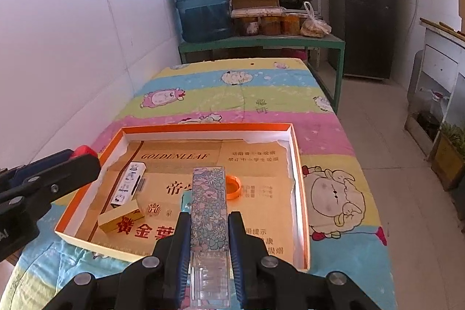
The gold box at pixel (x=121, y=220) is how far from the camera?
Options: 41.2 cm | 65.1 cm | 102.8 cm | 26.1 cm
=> 26.1 cm
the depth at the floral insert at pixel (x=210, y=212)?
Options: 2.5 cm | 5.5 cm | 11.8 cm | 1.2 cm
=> 11.8 cm
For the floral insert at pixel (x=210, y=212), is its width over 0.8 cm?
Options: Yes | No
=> Yes
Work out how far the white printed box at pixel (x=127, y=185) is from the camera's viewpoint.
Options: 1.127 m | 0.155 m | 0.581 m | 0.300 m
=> 0.300 m
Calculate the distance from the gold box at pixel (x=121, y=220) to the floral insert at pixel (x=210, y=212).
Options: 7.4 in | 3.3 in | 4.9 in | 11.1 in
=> 7.4 in
